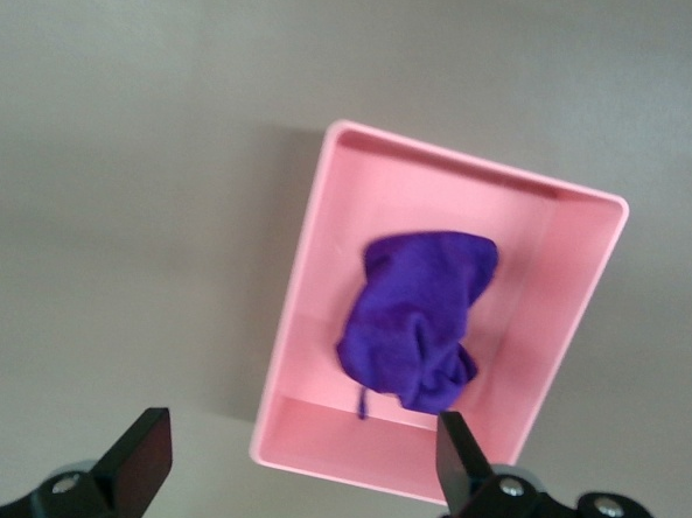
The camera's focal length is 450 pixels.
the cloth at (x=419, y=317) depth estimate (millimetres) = 441
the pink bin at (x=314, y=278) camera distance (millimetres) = 475
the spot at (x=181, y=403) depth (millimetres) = 523
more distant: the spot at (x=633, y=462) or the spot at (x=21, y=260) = spot at (x=633, y=462)
